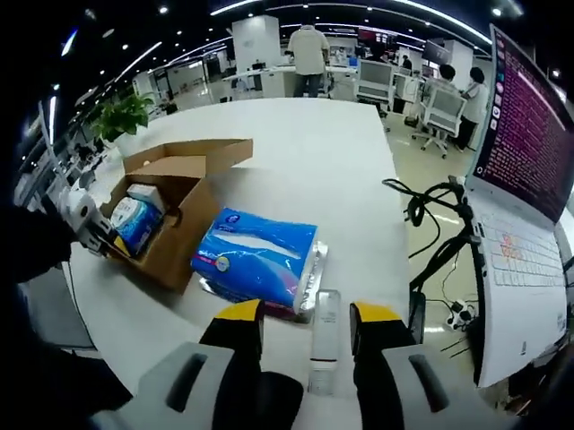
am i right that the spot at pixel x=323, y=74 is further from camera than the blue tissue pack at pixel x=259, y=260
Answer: yes
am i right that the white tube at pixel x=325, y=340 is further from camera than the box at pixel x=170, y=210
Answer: no
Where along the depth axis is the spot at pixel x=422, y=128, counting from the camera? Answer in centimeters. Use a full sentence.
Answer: The distance between the lens and the spot at pixel x=422, y=128 is 233.4cm.
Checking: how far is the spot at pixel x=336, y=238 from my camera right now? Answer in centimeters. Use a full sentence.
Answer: In camera coordinates, the spot at pixel x=336, y=238 has a depth of 28.0cm.
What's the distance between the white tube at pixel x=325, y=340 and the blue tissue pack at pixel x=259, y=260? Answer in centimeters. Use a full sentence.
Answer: The Euclidean distance from the white tube at pixel x=325, y=340 to the blue tissue pack at pixel x=259, y=260 measures 11.0cm.
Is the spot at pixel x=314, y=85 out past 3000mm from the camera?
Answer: no
